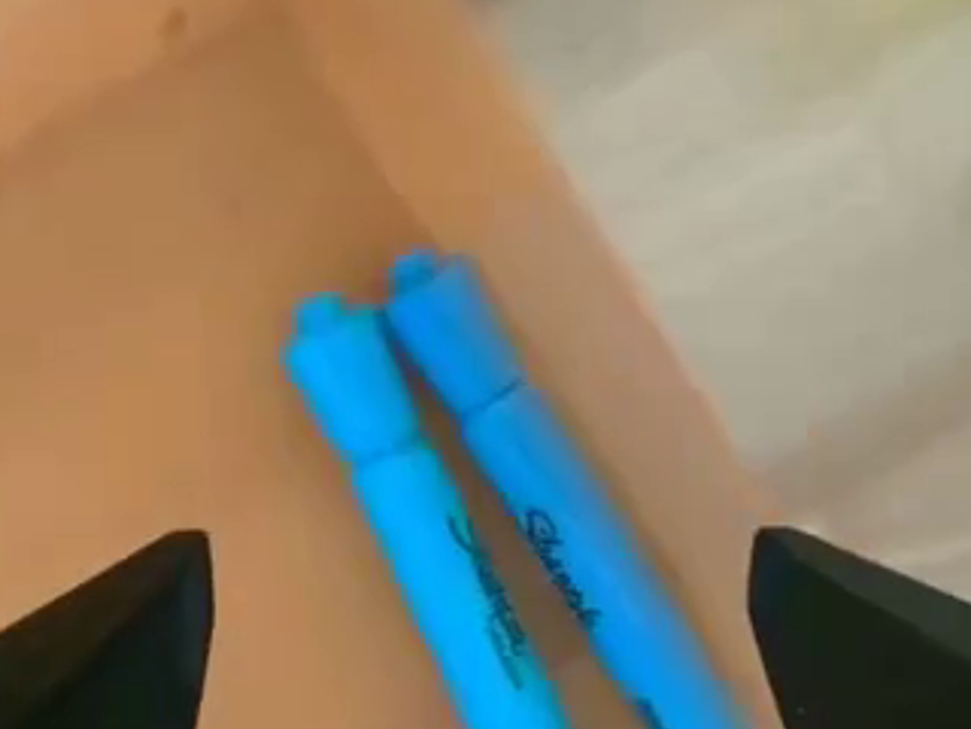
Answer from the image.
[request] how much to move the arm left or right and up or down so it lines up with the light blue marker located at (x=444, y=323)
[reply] 0.3 cm to the left; 1.2 cm up.
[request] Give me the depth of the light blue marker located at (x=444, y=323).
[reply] About 16.9 cm.
